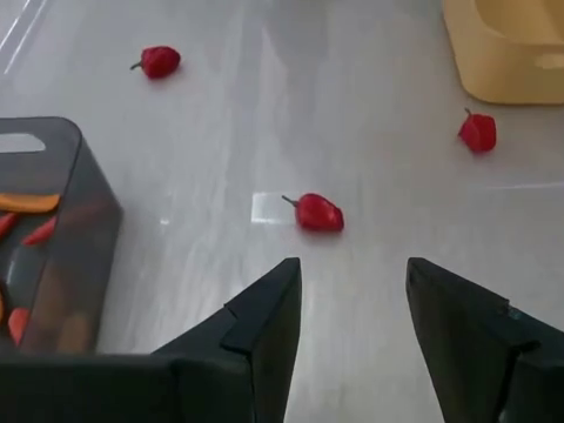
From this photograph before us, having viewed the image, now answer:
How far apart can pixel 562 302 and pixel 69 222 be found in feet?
1.09

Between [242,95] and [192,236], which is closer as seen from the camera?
[192,236]

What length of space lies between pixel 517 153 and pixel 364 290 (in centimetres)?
19.5

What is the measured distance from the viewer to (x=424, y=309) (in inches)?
3.55

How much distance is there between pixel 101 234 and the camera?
11.04 inches

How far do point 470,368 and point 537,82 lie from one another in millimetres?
347

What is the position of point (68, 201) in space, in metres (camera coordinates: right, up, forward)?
(-0.124, 0.006, 0.236)

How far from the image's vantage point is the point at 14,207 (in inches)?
12.27

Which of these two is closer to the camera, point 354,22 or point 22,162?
point 22,162

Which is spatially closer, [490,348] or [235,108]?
[490,348]

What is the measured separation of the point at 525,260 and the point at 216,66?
0.34 m

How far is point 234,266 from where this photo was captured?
11.37 inches

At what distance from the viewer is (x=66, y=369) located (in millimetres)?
37

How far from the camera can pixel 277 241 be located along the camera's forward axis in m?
0.30

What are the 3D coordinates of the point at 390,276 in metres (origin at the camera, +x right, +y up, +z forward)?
(0.081, -0.048, 0.275)

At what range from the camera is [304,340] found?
0.26 meters

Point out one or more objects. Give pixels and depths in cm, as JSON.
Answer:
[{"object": "red pepper", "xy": [320, 212], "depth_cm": 28.3}]

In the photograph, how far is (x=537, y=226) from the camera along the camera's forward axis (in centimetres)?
28.6
